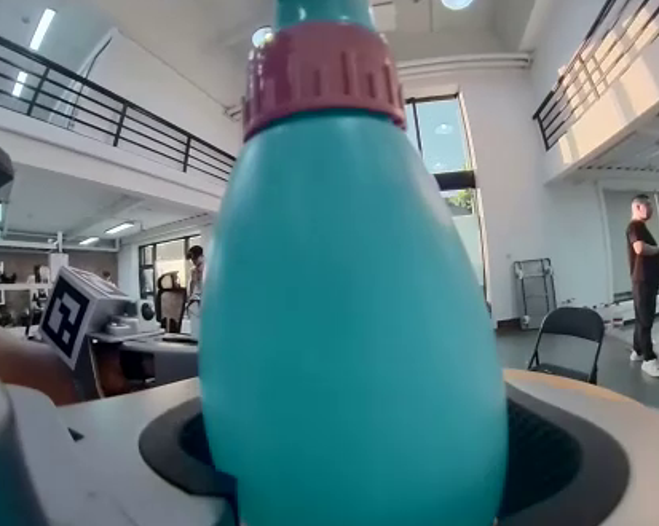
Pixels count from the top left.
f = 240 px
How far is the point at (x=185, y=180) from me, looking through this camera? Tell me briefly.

About 3.5 meters from the camera.

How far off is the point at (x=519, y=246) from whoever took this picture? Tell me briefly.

Close to 2.9 meters.

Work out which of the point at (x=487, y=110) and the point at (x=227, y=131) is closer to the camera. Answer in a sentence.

The point at (x=487, y=110) is the nearer one.

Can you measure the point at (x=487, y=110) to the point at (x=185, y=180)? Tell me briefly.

Around 5.0 meters.

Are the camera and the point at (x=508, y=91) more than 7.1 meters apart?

No.

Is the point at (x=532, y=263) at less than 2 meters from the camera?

No.

